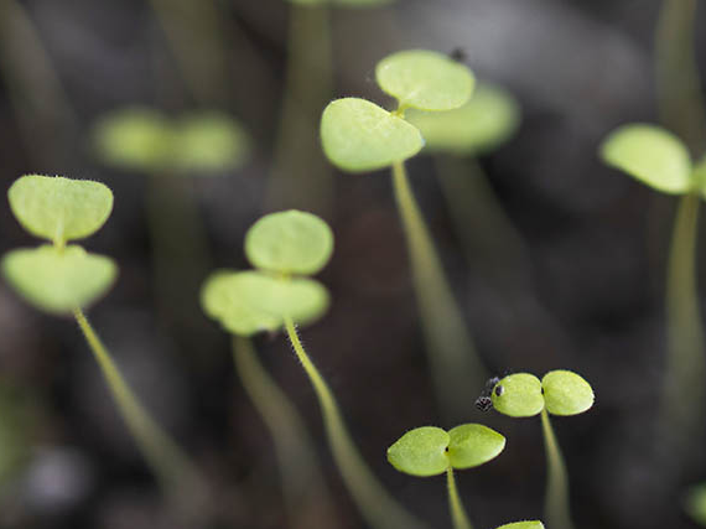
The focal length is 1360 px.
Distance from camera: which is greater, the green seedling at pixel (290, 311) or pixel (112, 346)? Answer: Pixel (112, 346) is further away.
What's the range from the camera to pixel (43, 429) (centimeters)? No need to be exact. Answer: Around 11 centimeters.
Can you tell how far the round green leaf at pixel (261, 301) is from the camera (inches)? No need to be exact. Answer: Looks like 3 inches.
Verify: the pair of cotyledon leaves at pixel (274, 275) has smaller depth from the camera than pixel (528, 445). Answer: Yes.
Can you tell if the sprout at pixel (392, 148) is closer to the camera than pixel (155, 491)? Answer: Yes.
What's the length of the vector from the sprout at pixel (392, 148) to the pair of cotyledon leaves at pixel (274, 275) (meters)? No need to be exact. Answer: It's about 0.01 meters.
